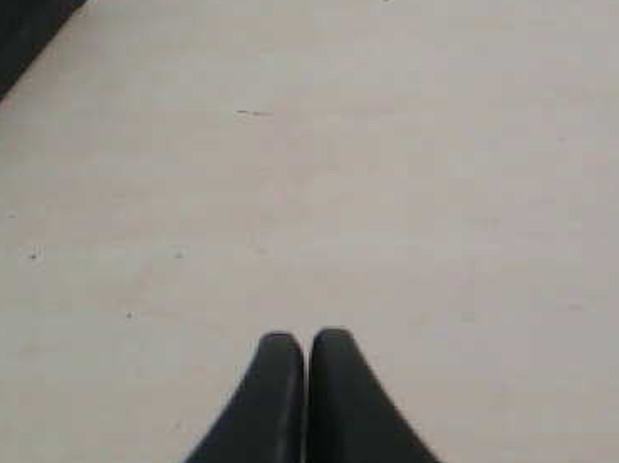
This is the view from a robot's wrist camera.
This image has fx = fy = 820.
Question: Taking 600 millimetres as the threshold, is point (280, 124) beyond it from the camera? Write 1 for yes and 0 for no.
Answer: 0

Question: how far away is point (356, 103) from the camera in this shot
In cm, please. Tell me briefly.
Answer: The distance from the camera to point (356, 103) is 46.1 centimetres.

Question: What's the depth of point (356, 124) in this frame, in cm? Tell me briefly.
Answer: The estimated depth of point (356, 124) from the camera is 44.5 centimetres.

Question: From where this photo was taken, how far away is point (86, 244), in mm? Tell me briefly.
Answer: Point (86, 244) lies at roughly 408 millimetres from the camera.

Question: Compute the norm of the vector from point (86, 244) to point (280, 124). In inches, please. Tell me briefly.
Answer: In the real scene, point (86, 244) and point (280, 124) are separated by 4.9 inches, point to point.

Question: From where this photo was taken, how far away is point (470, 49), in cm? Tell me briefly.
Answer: Point (470, 49) lies at roughly 48.3 centimetres from the camera.

